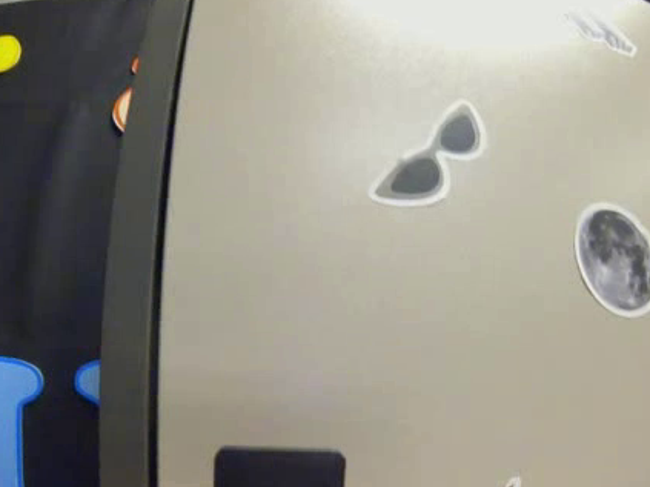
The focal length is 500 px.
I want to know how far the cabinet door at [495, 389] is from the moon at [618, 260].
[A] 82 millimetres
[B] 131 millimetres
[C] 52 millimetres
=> [A]
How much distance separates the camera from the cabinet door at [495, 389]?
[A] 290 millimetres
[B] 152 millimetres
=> [B]
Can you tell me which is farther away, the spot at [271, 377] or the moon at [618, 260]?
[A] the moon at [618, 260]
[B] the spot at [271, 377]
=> [A]
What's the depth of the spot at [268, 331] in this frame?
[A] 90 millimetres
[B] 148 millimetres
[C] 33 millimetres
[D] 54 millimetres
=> [B]
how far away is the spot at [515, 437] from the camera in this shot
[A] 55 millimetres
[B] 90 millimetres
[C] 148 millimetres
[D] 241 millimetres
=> [C]
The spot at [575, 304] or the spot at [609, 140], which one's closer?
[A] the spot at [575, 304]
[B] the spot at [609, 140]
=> [A]
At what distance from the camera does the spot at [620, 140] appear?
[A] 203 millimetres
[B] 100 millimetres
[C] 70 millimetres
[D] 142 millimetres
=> [A]
